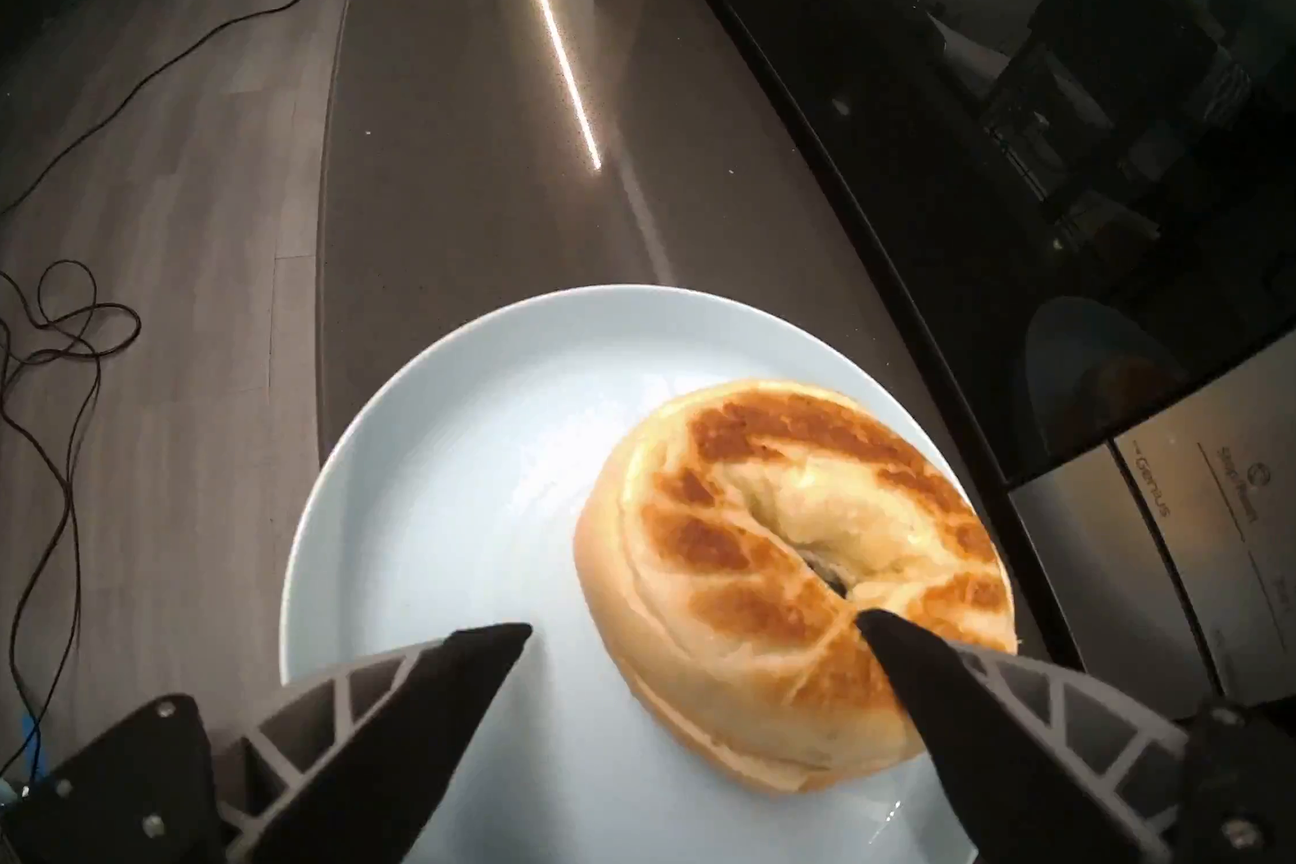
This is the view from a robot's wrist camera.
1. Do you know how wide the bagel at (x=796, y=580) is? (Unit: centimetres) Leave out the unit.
7
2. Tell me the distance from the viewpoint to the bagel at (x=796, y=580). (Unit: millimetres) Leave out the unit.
116
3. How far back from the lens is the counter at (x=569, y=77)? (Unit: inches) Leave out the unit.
9
